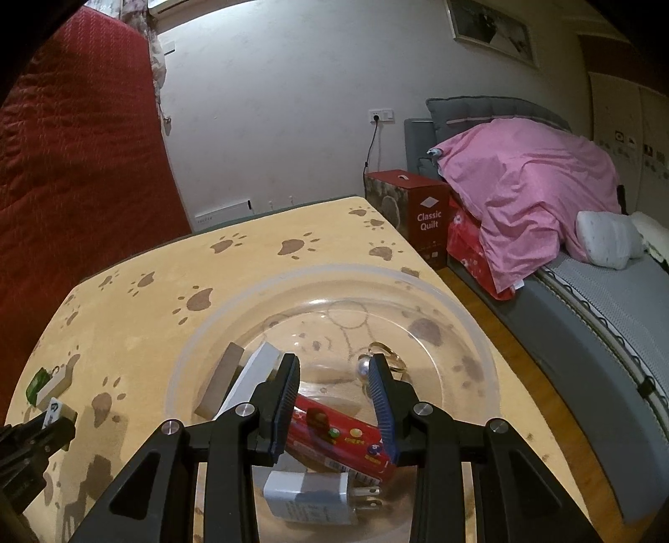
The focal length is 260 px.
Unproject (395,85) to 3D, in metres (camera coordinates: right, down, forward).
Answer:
(0.386, -1.367, 1.235)

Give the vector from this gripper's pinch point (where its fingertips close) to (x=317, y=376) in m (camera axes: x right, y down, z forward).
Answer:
(-0.015, 0.025, 0.059)

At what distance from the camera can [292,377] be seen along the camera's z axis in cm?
10.2

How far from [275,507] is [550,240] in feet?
3.567

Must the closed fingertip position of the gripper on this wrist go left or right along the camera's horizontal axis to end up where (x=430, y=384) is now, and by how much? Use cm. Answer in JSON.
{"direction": "right", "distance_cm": 6.7}

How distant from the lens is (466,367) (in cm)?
17.2

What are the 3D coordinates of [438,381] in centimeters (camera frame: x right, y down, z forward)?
(7.5, 6.3, 17.0)

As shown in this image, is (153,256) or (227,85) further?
(227,85)

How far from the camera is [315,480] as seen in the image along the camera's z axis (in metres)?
0.106

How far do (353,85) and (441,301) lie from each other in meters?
1.662

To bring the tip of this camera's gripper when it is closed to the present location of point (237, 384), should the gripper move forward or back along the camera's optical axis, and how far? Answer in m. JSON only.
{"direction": "forward", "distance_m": 0.025}

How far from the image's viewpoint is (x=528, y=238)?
0.783m

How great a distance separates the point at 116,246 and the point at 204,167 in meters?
0.907

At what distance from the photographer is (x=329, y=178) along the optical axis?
1.551 m

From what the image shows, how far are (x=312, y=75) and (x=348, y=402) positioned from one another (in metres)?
1.711

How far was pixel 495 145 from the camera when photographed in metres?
0.944

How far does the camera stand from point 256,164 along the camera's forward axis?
55.58 inches

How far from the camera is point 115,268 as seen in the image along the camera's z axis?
0.420 metres

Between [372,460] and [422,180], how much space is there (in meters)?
1.426

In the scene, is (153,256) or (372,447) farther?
(153,256)

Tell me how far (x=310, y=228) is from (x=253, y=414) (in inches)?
13.51

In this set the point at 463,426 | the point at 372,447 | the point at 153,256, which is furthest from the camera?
the point at 153,256

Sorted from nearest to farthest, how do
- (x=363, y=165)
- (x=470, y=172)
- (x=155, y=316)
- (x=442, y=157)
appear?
(x=155, y=316) < (x=470, y=172) < (x=442, y=157) < (x=363, y=165)

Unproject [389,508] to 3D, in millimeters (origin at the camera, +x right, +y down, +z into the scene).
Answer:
(31, 121, 107)

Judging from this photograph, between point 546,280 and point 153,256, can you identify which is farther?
point 546,280

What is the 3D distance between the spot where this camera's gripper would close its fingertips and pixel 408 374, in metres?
0.075

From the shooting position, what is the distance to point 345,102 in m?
1.277
